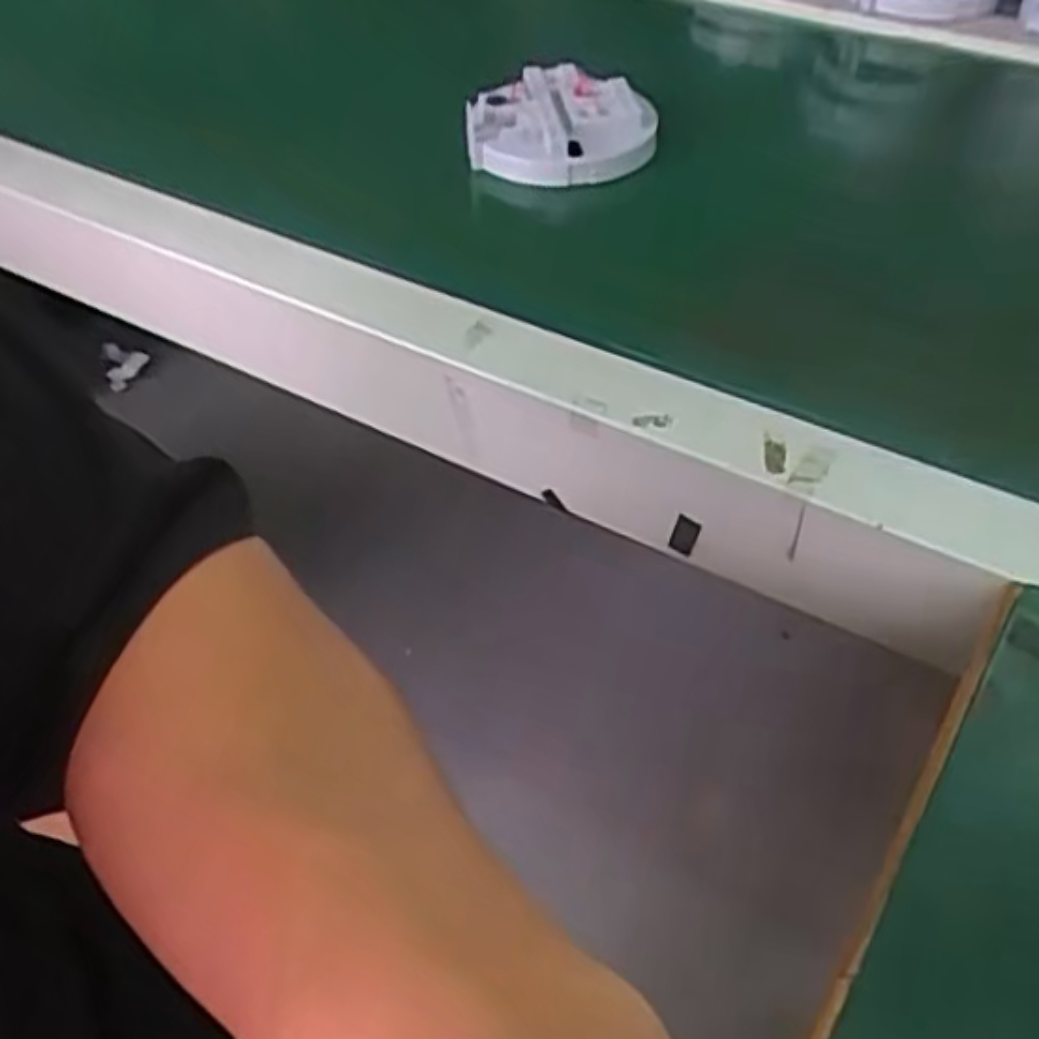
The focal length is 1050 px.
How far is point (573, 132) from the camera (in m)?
0.560
